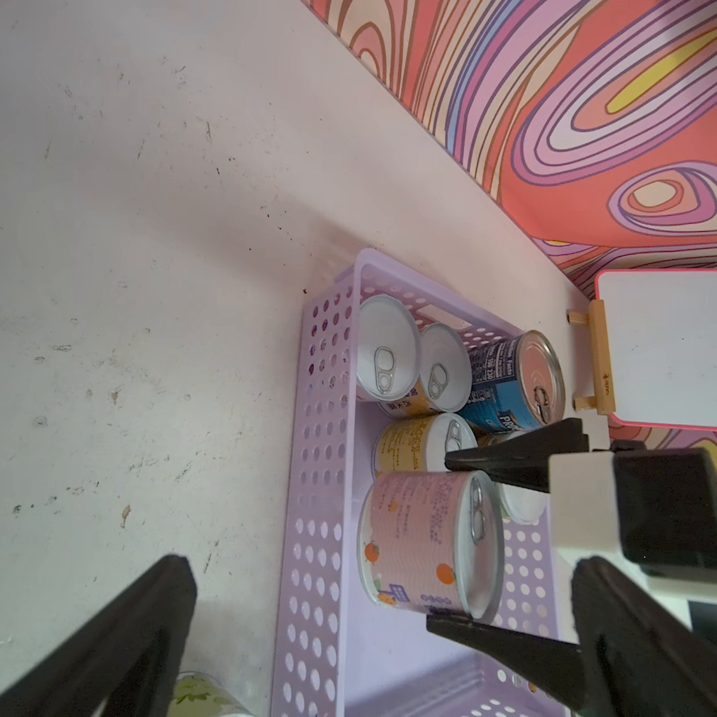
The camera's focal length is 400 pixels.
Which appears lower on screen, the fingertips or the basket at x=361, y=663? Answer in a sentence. In the photo, the basket at x=361, y=663 appears lower than the fingertips.
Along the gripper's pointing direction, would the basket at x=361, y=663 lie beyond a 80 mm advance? Yes
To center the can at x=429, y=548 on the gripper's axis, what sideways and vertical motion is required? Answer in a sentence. The alignment correction needed for the can at x=429, y=548 in the tool frame is 26 mm right and 96 mm down.
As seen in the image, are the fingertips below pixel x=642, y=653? No.
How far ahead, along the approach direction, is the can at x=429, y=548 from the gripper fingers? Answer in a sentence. Along the gripper's pointing direction, the can at x=429, y=548 lies ahead of the fingertips by 84 mm.
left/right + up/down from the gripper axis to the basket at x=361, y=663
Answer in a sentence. In the end effector's frame, pointing the fingers straight at the basket at x=361, y=663 calls for a shift of 15 mm left and 245 mm down.
